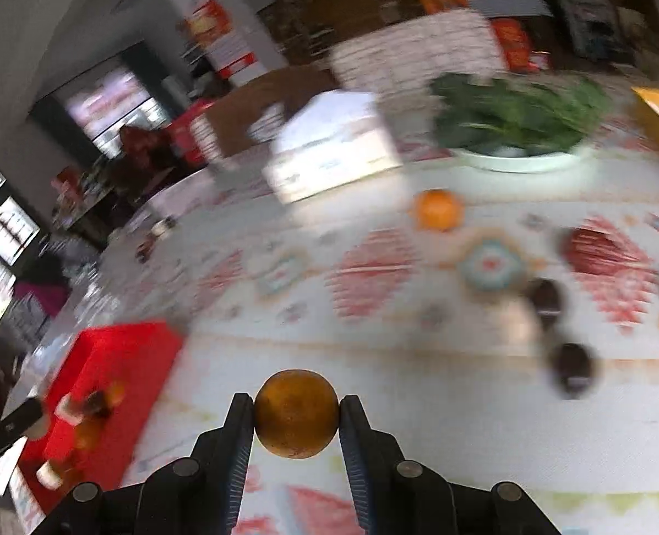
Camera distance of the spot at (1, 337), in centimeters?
Roughly 282.8 centimeters.
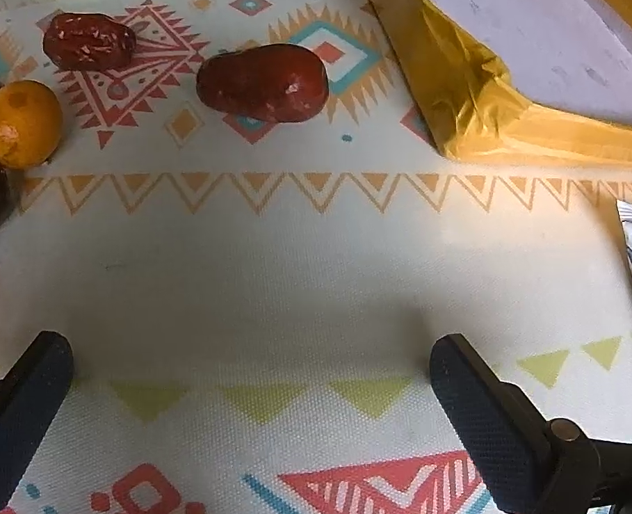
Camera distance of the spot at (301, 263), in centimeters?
Roughly 12.9 centimeters.
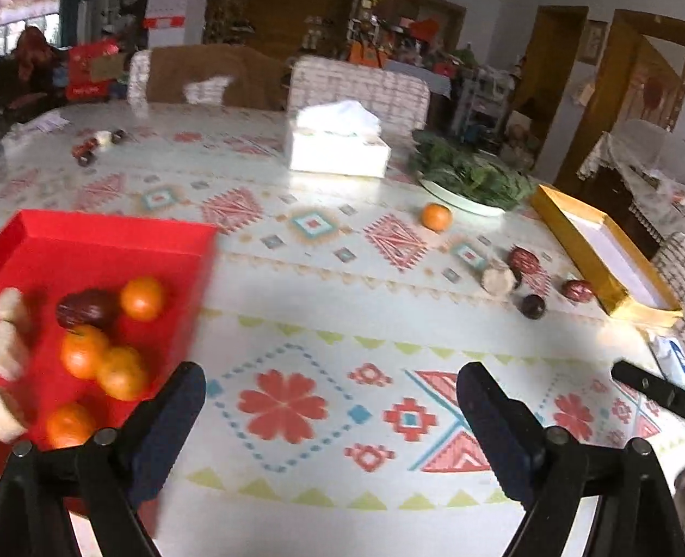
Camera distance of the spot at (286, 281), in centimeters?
Roughly 27.7 centimeters.
